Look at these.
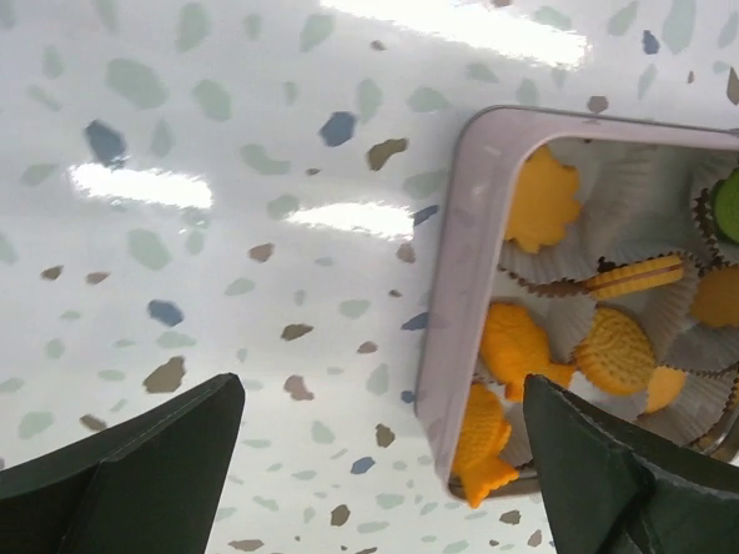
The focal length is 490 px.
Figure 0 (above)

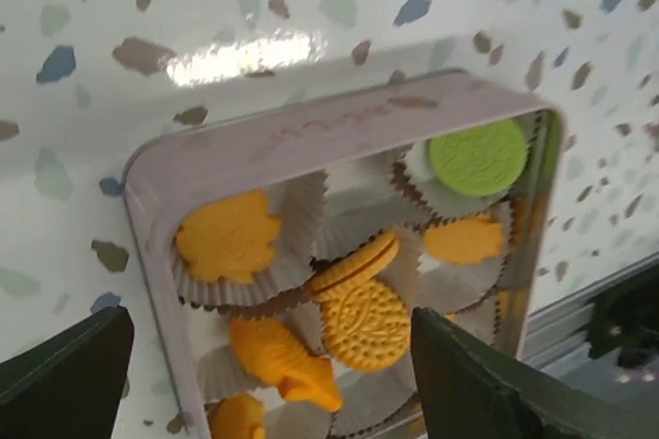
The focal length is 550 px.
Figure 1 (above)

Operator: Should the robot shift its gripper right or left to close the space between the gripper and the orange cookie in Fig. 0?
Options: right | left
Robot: right
